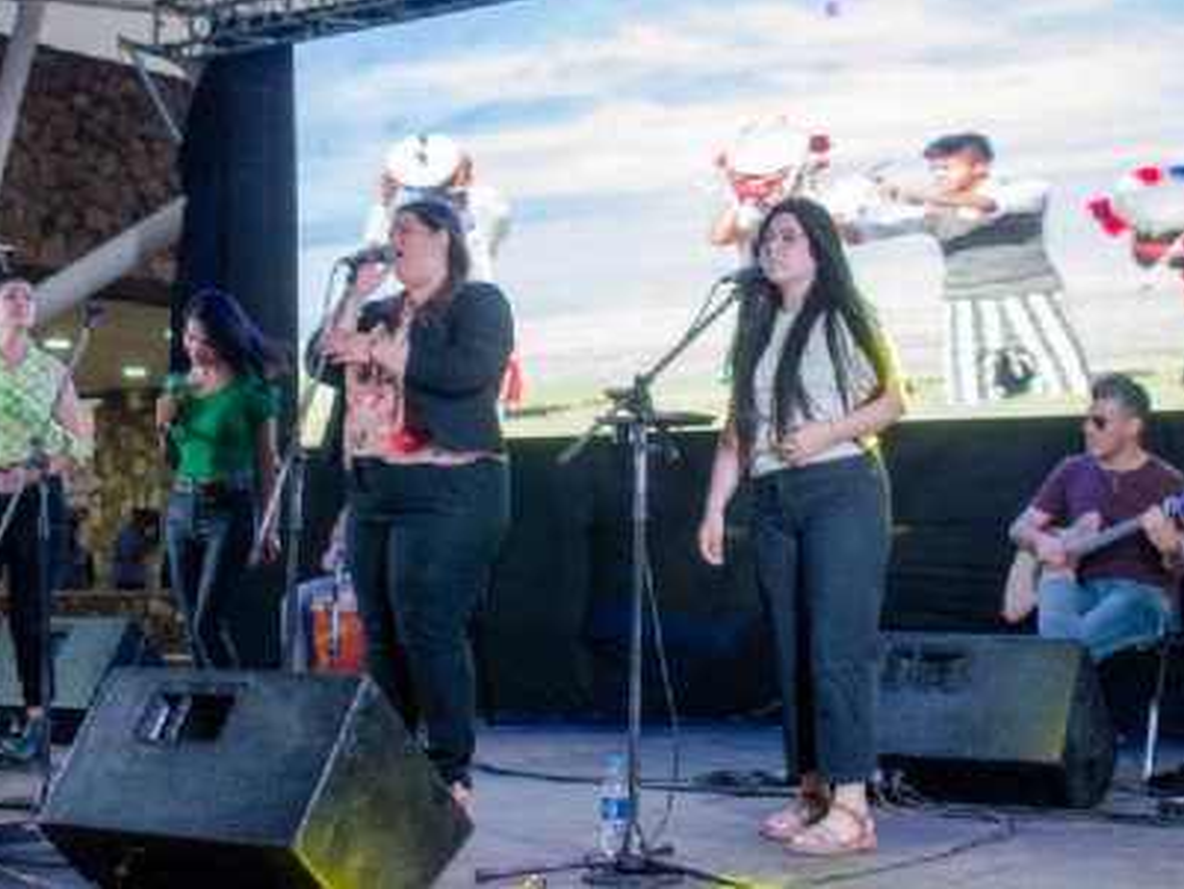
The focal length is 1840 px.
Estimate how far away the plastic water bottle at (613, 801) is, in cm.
392.6
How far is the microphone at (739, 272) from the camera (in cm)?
400.2
